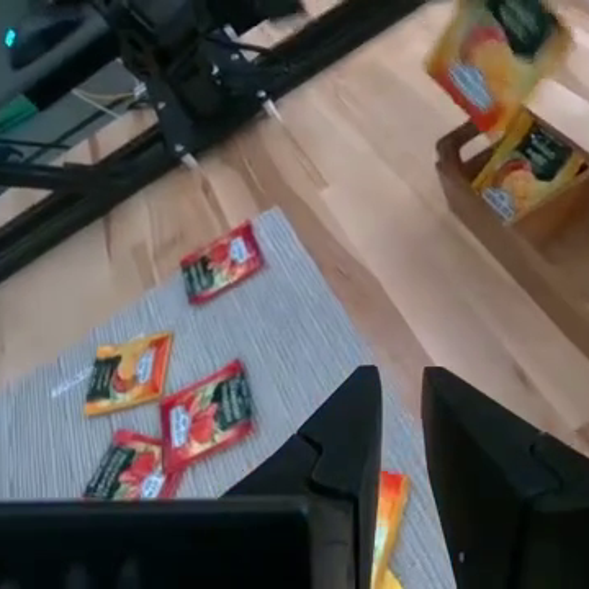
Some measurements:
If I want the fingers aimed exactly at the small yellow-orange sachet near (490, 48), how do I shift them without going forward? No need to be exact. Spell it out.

Right six centimetres / up eight centimetres

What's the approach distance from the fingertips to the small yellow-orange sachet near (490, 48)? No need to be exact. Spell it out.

Twenty-two centimetres

